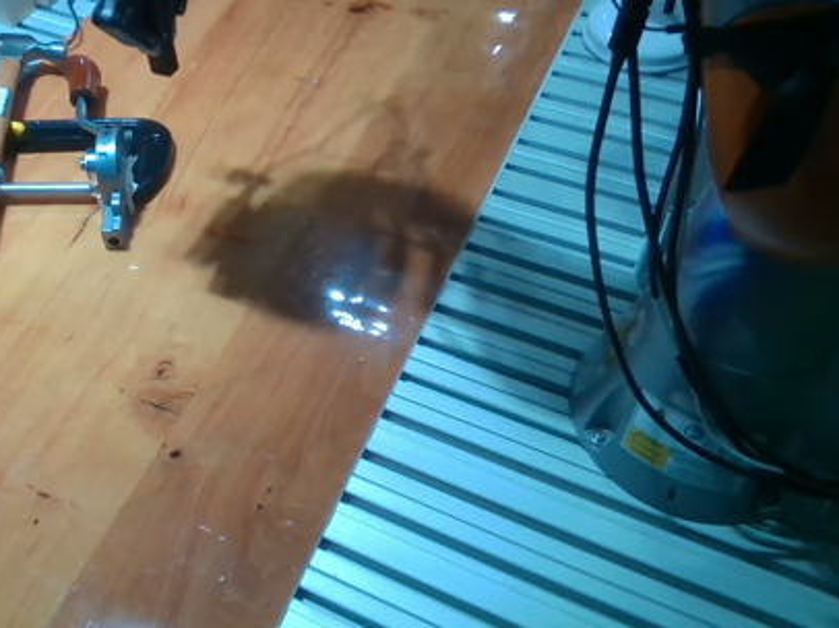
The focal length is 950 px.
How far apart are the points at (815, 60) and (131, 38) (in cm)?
49.4
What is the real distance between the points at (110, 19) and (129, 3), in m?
0.03
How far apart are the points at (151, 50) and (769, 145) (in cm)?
49.9
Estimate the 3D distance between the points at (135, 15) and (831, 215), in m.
0.54
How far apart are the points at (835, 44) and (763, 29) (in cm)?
3.4
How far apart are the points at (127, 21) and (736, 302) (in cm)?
50.0
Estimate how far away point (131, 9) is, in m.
0.79
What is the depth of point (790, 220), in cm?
50.4
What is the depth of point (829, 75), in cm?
46.9
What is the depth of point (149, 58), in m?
0.82
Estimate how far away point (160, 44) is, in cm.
81.3
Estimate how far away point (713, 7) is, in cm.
50.2
